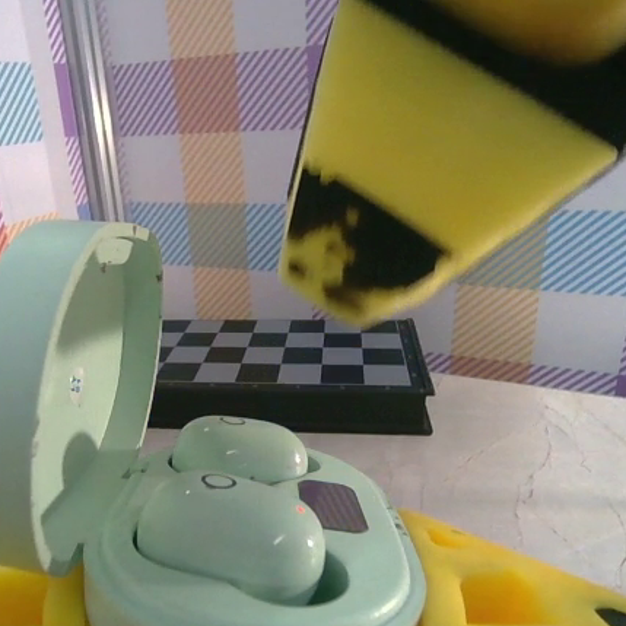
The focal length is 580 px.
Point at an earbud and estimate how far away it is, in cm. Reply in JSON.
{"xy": [226, 528], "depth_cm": 5.7}
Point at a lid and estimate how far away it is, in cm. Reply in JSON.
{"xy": [26, 501], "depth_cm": 5.3}
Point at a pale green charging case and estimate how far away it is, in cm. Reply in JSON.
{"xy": [51, 485], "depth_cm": 7.2}
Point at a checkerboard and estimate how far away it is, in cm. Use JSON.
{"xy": [343, 380], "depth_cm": 52.7}
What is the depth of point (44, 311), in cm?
5.0
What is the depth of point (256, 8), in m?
0.640
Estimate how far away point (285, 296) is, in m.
0.759
